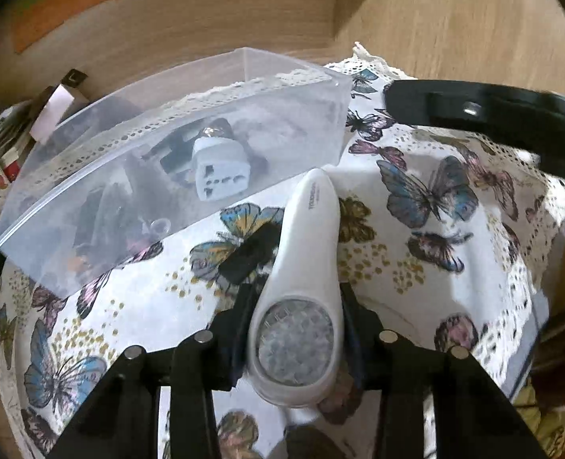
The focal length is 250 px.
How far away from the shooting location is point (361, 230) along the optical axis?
0.15m

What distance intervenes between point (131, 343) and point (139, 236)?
6.6cm

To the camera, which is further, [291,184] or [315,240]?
[291,184]

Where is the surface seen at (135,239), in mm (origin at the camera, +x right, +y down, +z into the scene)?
(-94, 6, 135)

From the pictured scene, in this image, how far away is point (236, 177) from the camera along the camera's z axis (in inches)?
5.99

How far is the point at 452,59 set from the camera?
19.8 centimetres

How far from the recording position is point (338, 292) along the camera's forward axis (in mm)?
103

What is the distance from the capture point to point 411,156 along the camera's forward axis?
203mm

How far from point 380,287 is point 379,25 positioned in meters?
0.39

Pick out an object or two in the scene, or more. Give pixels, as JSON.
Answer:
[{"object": "clear bin", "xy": [137, 194]}]

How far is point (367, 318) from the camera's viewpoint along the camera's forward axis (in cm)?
8.7

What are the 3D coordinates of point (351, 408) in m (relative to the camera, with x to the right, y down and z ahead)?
(0.031, 0.084, 0.088)

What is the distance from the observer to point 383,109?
26.1cm

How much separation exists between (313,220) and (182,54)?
0.33m

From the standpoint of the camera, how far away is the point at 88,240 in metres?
0.11

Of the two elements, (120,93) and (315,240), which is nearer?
(315,240)

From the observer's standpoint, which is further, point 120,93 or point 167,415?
point 120,93

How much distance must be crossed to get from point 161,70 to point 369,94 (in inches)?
12.06
